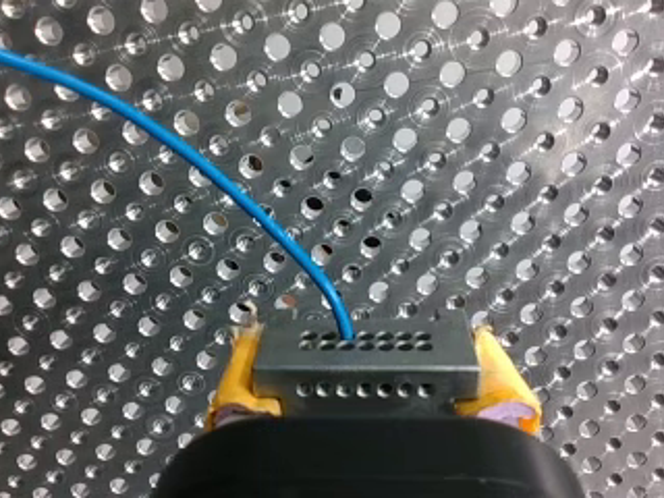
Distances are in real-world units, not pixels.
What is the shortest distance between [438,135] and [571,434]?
0.148 meters

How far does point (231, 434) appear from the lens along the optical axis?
83mm

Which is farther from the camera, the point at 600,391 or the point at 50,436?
the point at 50,436

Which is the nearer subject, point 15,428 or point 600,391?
point 600,391

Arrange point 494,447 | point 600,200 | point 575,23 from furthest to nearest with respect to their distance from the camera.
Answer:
point 600,200 → point 575,23 → point 494,447

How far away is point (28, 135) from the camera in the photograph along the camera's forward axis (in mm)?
246

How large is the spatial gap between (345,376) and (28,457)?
0.255m

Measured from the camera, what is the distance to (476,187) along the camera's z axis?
0.785 feet

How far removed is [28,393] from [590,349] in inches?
9.82

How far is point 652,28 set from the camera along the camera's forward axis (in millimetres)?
215

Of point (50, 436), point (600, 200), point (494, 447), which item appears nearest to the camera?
point (494, 447)

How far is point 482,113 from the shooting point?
0.753 ft

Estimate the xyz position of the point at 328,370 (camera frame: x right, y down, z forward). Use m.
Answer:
(-0.001, 0.022, 0.112)

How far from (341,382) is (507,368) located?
0.106ft

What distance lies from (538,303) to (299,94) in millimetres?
127

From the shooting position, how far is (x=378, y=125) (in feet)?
0.769

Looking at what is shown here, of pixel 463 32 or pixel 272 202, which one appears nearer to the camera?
pixel 463 32

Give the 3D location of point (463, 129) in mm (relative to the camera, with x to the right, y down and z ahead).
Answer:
(49, -44, 232)

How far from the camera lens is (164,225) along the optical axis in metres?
0.255

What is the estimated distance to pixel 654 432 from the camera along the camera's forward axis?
27.2cm

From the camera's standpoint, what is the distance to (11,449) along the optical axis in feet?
0.984

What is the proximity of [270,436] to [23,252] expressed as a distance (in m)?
0.219

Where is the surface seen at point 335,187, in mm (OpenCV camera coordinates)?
(1, -24, 244)
